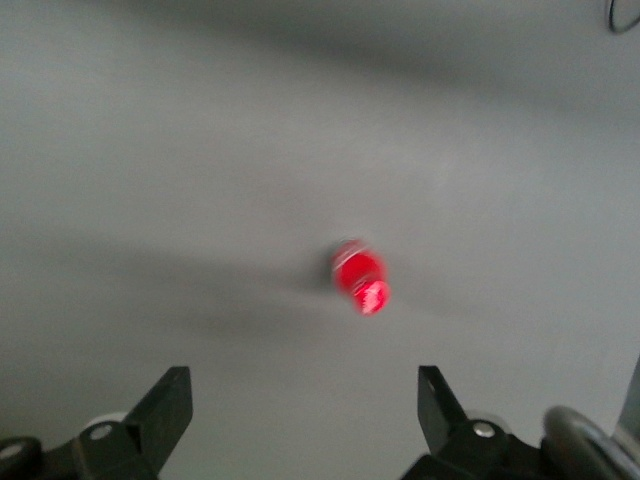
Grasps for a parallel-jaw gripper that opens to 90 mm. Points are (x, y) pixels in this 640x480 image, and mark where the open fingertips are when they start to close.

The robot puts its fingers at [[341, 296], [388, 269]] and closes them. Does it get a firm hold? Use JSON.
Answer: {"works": true}

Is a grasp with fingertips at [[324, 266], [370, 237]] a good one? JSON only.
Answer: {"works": false, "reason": "misses"}

